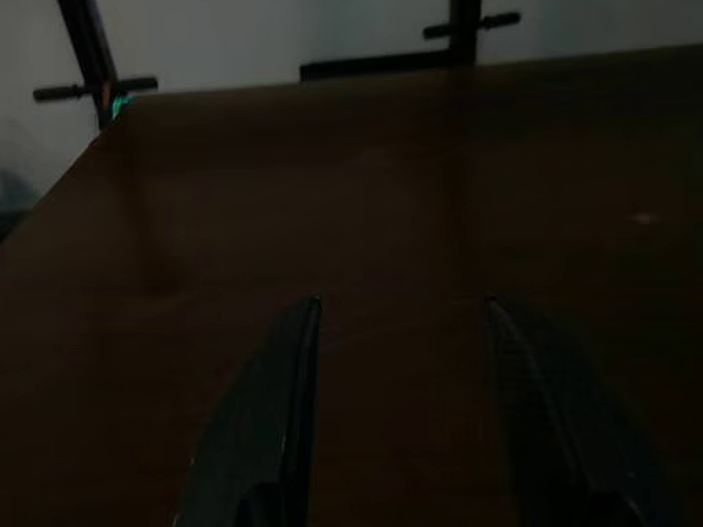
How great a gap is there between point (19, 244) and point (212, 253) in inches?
6.85

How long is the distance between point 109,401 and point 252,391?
0.247 m

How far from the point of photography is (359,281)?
0.357 m

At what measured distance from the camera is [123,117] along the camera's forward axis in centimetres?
65.0

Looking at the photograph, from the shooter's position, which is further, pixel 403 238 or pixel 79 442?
pixel 403 238

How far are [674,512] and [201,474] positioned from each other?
55 millimetres

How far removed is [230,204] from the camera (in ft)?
1.486

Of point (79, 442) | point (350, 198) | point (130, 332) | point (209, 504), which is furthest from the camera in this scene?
point (350, 198)

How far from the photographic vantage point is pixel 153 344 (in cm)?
32.9

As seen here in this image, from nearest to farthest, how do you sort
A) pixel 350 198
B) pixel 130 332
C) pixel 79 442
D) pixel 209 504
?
pixel 209 504
pixel 79 442
pixel 130 332
pixel 350 198

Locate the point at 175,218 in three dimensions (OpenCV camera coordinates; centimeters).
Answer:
(-14.1, -3.7, 44.9)

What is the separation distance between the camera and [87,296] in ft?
1.242

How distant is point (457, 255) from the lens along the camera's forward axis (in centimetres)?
37.0

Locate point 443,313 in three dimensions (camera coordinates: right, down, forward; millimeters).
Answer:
(53, 28, 325)

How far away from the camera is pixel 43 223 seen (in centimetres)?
47.1

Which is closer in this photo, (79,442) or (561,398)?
(561,398)

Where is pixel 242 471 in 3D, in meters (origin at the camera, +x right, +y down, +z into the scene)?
(-0.013, 0.025, 0.069)

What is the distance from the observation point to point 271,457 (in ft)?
0.229

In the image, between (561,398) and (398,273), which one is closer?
(561,398)

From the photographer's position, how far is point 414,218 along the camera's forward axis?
407 mm

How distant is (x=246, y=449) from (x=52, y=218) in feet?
1.559

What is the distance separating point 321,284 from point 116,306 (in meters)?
0.135
